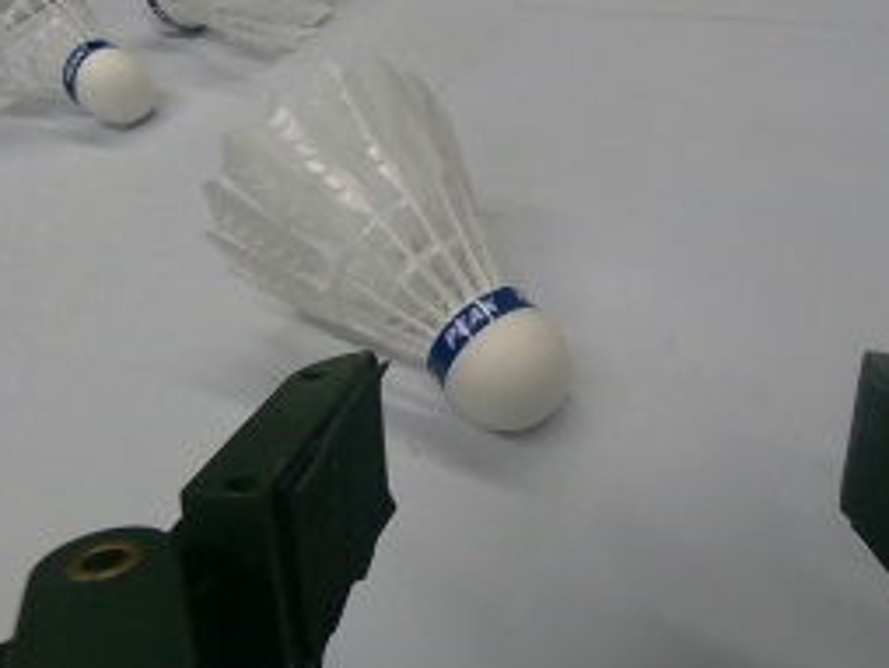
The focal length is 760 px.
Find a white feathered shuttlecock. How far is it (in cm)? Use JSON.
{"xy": [243, 1], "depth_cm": 32.2}
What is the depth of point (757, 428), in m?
0.16
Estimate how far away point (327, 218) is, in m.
0.15
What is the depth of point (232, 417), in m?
0.18
